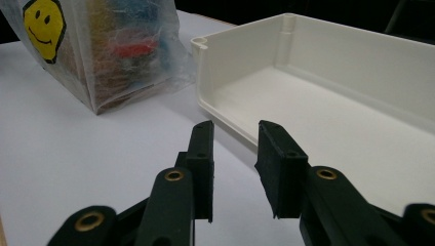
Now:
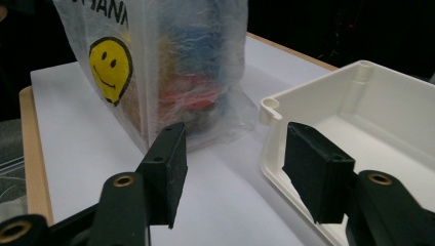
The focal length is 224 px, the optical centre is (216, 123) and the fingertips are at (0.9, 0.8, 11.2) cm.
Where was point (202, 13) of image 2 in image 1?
out of view
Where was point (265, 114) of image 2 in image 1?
[195, 49]
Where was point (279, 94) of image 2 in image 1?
[208, 35]
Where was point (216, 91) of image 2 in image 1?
[151, 37]
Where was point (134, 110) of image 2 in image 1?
[71, 58]
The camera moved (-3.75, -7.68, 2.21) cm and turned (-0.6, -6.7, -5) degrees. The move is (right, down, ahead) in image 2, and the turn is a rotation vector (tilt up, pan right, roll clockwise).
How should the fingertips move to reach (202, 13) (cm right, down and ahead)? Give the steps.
In image 1: out of view, so can't triangulate
Depth by eye ≈ 19.7 cm
Right of the camera = (x − centre x) × depth ÷ focal length = (202 − 216) × 19.7 ÷ 224 = -1.2 cm
Down from the camera = (y − centre y) × depth ÷ focal length = (13 − 123) × 19.7 ÷ 224 = -9.7 cm
Offset = (right, down, depth) − fingertips = (-1.2, -9.7, 19.7) − (0.9, 0.8, 11.2) = (-2.1, -10.5, 8.5) cm
Between the fingers? no
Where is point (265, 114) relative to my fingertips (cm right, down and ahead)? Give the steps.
In image 1: (195, 49)
Lens distortion: small
With the camera's turn undone = (195, 49) rotated by (0.6, 6.7, 5) degrees = (228, 46)
Parallax in y = 46 − 114 = -68 px
Pixels from centre = 46 − 123 = -77 px
Depth = (focal length × move down − pixels from centre × move ahead) ÷ parallax = (224 × (-7.68) − (-77) × 2.21) ÷ (-68) = (-1720.32 − (-170.17)) ÷ (-68) = -1550.15 ÷ (-68) = 22.8 cm
Right of the camera = (x − centre x) × depth ÷ focal length = (265 − 216) × 22.8 ÷ 224 = 5.0 cm
Down from the camera = (y − centre y) × depth ÷ focal length = (114 − 123) × 22.8 ÷ 224 = -0.9 cm
Offset = (right, down, depth) − fingertips = (5.0, -0.9, 22.8) − (0.9, 0.8, 11.2) = (4.1, -1.7, 11.6) cm
Between the fingers? no
